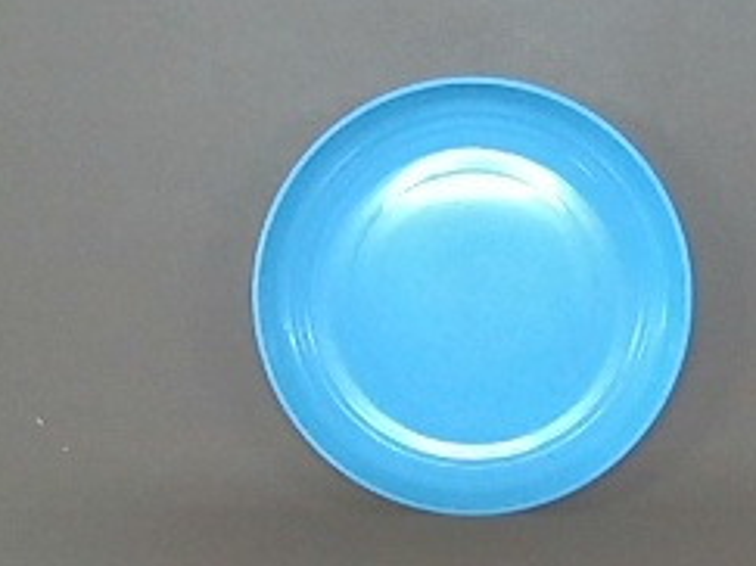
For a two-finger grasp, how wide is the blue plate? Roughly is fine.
Around 0.20m.

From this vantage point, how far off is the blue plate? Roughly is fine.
Around 0.56m.

